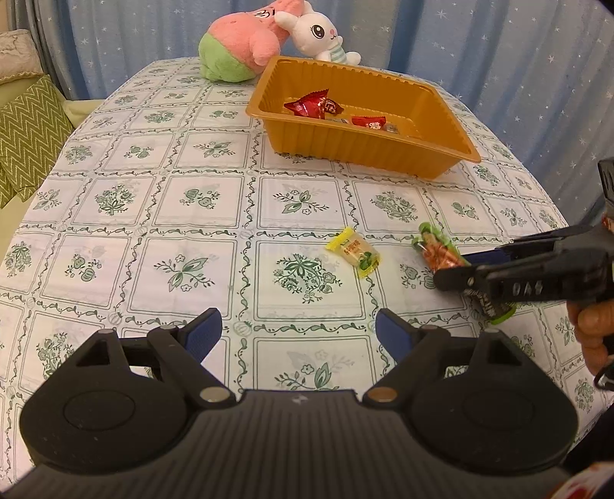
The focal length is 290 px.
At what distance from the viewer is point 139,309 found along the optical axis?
0.622ft

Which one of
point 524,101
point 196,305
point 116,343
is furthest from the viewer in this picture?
point 524,101

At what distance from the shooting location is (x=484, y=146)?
1.397ft

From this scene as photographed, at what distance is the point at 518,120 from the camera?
0.667 metres

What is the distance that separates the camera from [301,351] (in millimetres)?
189

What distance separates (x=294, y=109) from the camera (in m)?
0.277

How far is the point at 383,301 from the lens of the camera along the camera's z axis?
0.718 ft

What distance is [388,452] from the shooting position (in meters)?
0.042

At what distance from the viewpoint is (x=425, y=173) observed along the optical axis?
1.061 ft

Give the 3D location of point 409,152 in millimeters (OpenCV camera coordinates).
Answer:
(122, -100, 290)

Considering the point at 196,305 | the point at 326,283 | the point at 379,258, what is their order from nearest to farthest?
the point at 196,305
the point at 326,283
the point at 379,258

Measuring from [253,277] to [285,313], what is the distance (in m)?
0.039

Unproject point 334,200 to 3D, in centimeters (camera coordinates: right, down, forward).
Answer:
(3.5, -4.2, 28.5)

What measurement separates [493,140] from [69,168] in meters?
0.722

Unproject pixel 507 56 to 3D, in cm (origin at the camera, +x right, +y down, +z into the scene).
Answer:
(62.9, -56.3, 54.5)

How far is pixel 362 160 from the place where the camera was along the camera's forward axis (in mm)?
320

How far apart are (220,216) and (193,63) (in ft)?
1.712

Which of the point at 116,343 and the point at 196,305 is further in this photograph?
the point at 196,305

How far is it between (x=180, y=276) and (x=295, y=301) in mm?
92

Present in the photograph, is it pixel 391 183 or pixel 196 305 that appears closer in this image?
pixel 196 305

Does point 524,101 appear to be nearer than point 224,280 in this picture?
No

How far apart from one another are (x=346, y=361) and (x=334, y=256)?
0.298 feet

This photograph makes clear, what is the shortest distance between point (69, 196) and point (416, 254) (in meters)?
0.380
